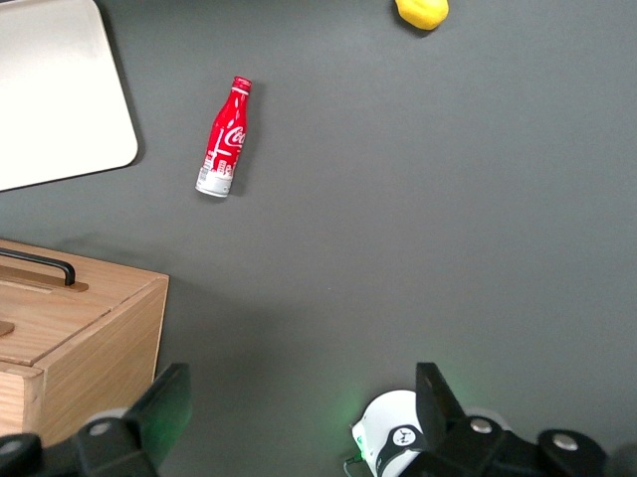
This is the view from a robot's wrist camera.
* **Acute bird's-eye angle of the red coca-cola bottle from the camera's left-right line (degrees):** 72
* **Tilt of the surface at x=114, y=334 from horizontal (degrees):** 87
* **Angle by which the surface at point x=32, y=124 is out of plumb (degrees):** 89
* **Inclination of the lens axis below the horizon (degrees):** 79
